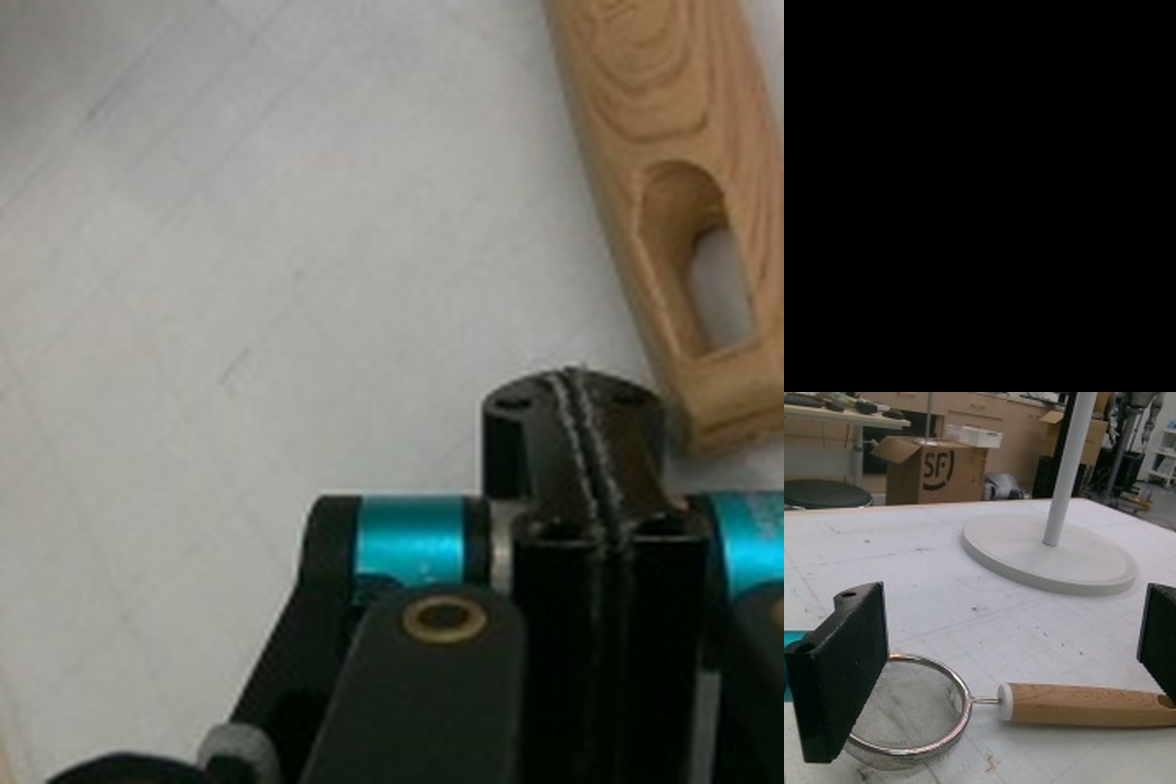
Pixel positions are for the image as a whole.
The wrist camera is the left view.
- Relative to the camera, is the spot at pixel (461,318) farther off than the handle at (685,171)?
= yes
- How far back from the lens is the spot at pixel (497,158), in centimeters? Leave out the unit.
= 14.1
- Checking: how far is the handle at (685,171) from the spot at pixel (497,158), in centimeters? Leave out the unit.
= 3.9
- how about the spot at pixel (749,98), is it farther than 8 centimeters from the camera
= yes
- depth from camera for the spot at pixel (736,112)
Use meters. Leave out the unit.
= 0.107
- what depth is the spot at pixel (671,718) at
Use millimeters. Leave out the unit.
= 74
